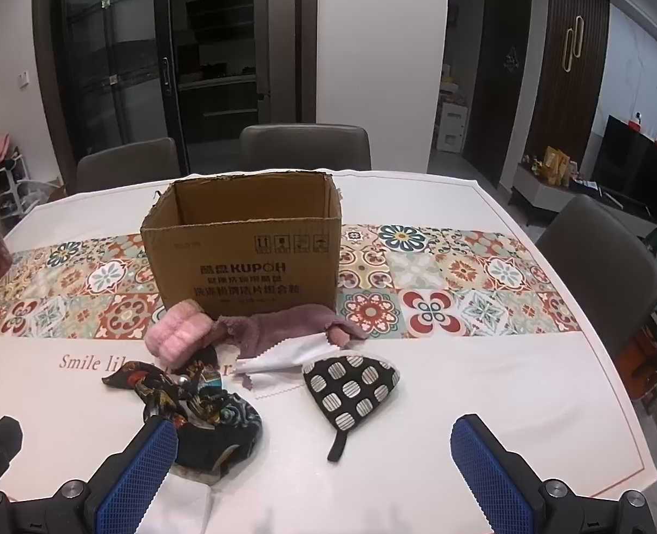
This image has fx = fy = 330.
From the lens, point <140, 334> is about 42 cm away.
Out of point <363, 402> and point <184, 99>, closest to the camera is point <363, 402>.
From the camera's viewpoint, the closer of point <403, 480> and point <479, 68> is point <403, 480>.
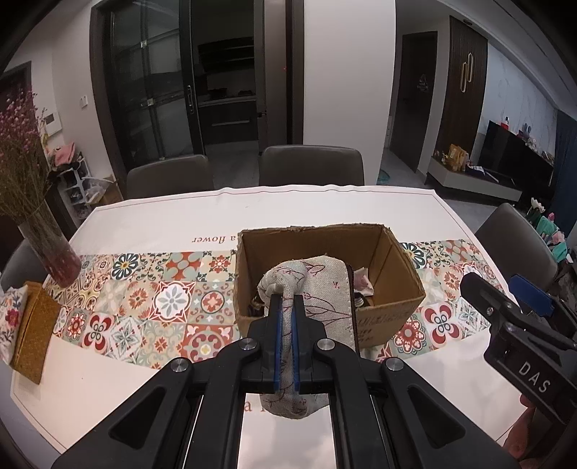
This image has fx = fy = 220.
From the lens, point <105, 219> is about 64 cm away.
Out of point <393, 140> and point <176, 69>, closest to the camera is point <176, 69>.
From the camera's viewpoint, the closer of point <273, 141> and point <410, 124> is point <273, 141>.
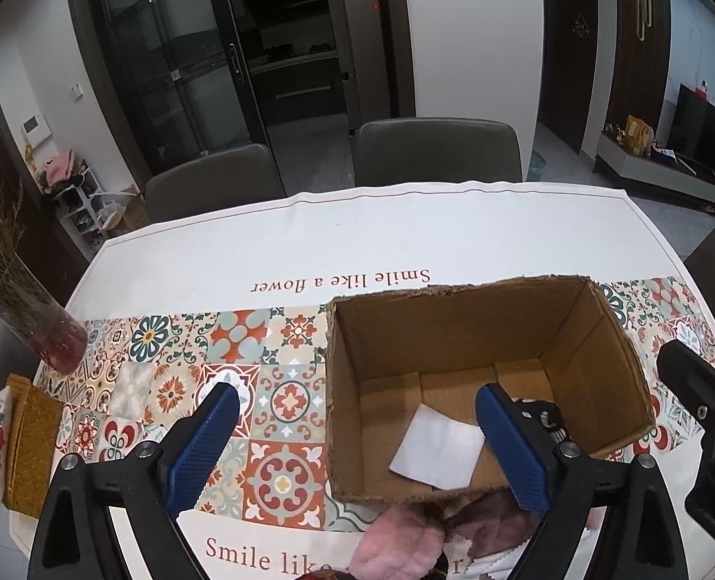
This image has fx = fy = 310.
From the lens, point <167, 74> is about 107 cm away.
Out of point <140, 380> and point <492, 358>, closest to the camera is point <492, 358>.
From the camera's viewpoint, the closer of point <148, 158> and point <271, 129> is point <148, 158>.
